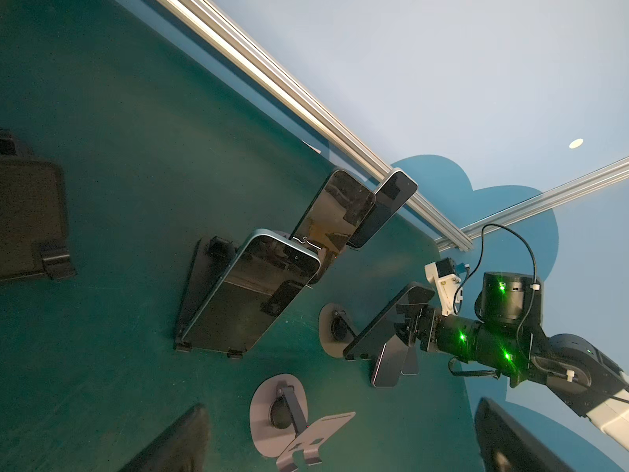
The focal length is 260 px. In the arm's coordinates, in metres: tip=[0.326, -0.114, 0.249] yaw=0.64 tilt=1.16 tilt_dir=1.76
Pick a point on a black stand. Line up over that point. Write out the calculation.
Black stand: pixel (214, 249)
Going straight down, the gripper lands at: (151, 419)
Error right in the picture: about 0.013 m
Error up in the picture: about 0.163 m
Picture right, in the arm's axes = (cos(yaw), sin(yaw)) = (cos(0.64), sin(0.64)) = (0.802, 0.597)
Picture up, in the arm's axes = (-sin(yaw), cos(yaw)) = (-0.597, 0.802)
Move = error right * picture right + error up * picture up = 0.013 * (0.802, 0.597) + 0.163 * (-0.597, 0.802) = (-0.087, 0.138) m
Target = tip + move = (0.326, -0.114) + (-0.087, 0.138) = (0.239, 0.024) m
Distance to move = sqrt((-0.087)^2 + 0.138^2) = 0.163 m
Lined up already (within 0.02 m)? 0.163 >= 0.02, so no
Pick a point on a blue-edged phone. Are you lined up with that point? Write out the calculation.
Blue-edged phone: pixel (271, 269)
Going straight down, the gripper lands at: (151, 419)
Error right in the picture: about 0.030 m
Error up in the picture: about 0.105 m
Picture right, in the arm's axes = (cos(yaw), sin(yaw)) = (cos(0.64), sin(0.64)) = (0.802, 0.597)
Picture up, in the arm's axes = (-sin(yaw), cos(yaw)) = (-0.597, 0.802)
Move = error right * picture right + error up * picture up = 0.030 * (0.802, 0.597) + 0.105 * (-0.597, 0.802) = (-0.039, 0.102) m
Target = tip + move = (0.326, -0.114) + (-0.039, 0.102) = (0.287, -0.012) m
Distance to move = sqrt((-0.039)^2 + 0.102^2) = 0.109 m
Lined up (within 0.02 m)? 0.109 >= 0.02, so no
